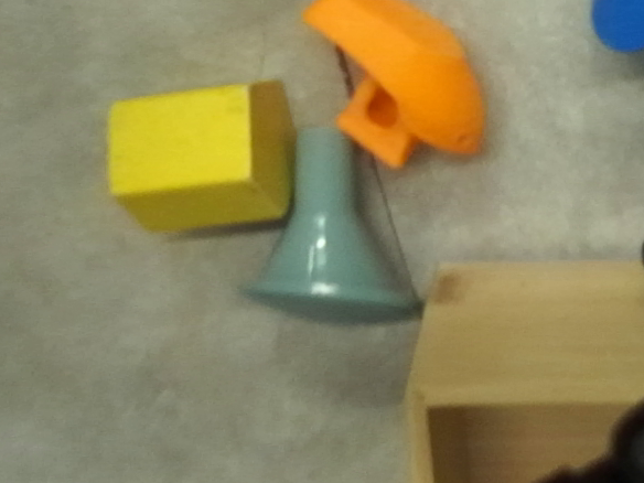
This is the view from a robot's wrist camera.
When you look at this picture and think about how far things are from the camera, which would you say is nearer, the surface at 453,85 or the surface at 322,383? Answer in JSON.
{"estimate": "surface at 453,85"}

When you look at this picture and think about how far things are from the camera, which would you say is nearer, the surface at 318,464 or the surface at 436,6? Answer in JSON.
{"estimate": "surface at 436,6"}

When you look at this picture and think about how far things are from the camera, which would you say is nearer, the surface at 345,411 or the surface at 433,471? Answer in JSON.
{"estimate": "surface at 433,471"}

